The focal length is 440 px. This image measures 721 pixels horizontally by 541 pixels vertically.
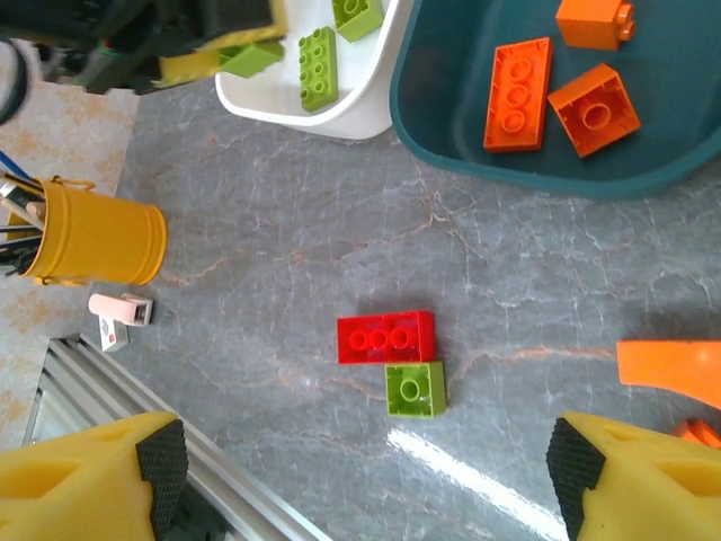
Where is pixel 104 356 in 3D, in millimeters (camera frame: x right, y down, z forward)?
(-312, 107, 522)

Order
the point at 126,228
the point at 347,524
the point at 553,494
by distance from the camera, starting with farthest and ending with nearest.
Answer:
the point at 126,228, the point at 347,524, the point at 553,494

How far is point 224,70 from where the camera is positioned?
0.240 m

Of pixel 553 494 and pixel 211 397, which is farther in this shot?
pixel 211 397

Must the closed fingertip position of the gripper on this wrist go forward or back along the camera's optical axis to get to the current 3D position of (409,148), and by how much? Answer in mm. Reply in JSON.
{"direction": "forward", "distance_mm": 144}

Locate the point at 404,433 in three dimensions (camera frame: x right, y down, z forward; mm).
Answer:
(26, 110, 291)

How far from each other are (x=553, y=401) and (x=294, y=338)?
0.648 feet

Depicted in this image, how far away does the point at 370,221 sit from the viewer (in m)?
0.327

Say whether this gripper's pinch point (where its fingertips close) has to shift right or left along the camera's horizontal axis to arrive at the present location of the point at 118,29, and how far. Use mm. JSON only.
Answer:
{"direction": "left", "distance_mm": 92}

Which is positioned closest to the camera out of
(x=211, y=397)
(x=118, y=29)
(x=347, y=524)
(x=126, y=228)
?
(x=118, y=29)

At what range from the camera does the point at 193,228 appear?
1.478 feet

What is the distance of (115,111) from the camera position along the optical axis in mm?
596

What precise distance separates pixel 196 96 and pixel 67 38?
1.083 ft

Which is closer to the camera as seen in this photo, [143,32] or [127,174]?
[143,32]

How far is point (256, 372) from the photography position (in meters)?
0.375

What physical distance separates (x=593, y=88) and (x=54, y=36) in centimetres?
23.7

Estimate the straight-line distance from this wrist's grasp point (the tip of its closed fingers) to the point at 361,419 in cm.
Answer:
23.1

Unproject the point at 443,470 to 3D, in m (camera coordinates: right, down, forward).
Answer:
(0.049, 0.127, 0.274)

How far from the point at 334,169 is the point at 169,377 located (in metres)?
0.273

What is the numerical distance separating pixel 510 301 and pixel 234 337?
0.813ft

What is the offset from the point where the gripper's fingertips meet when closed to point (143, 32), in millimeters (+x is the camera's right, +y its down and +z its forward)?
(-88, -128, 79)

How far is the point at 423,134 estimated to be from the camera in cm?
25.7

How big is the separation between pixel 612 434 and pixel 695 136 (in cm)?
20.5

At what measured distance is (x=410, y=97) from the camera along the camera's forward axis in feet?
0.829

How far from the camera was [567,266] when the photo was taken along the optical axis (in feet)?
0.810

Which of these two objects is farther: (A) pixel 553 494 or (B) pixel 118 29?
(A) pixel 553 494

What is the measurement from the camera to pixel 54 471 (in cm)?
6.9
